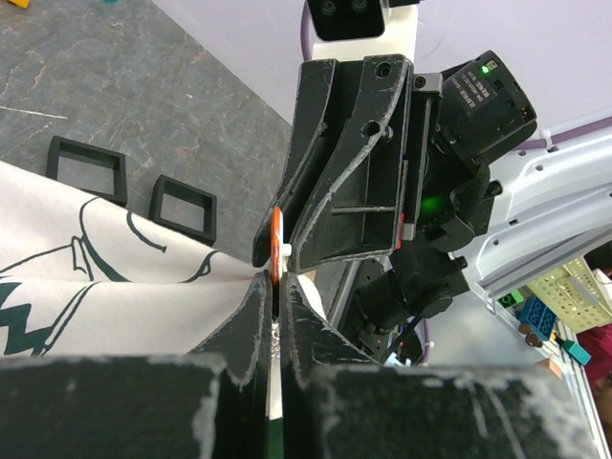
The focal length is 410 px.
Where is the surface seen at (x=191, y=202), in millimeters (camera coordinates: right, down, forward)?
(-131, -31, 464)

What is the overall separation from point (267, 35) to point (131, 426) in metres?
0.74

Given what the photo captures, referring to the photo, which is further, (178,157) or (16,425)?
(178,157)

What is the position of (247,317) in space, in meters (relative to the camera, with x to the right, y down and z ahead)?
(-0.014, 0.021, 0.100)

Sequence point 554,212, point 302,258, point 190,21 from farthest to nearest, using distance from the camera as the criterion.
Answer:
point 190,21 → point 554,212 → point 302,258

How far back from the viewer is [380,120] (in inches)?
7.81

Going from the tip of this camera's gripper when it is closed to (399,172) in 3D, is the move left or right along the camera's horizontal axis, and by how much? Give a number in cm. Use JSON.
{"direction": "right", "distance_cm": 5.8}

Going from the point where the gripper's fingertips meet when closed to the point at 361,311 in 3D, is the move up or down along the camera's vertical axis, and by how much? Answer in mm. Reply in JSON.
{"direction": "down", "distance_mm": 84}

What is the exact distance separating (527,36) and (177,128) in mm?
502

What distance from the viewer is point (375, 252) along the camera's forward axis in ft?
0.69

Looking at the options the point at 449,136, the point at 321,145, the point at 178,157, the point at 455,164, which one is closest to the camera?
the point at 321,145

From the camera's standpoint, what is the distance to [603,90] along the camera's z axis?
0.61m

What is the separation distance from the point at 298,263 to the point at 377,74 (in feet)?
0.35

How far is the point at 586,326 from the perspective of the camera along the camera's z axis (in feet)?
3.01

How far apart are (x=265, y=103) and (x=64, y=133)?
0.38 metres

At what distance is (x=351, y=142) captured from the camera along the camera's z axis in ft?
0.64

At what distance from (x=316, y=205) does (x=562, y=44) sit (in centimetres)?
59.2

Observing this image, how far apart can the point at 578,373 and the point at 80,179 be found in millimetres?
974

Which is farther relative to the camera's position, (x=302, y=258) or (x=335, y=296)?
(x=335, y=296)

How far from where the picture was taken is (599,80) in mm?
601

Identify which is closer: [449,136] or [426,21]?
[449,136]

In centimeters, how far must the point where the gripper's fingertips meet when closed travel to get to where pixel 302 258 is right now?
2.1

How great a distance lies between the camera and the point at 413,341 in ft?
1.90

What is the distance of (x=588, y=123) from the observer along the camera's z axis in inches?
13.74

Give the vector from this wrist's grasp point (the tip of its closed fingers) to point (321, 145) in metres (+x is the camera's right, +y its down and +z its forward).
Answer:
(0.018, -0.061, 0.058)

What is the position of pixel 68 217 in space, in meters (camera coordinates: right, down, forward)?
(-0.184, -0.009, 0.307)

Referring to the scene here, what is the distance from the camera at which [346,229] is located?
0.20 m
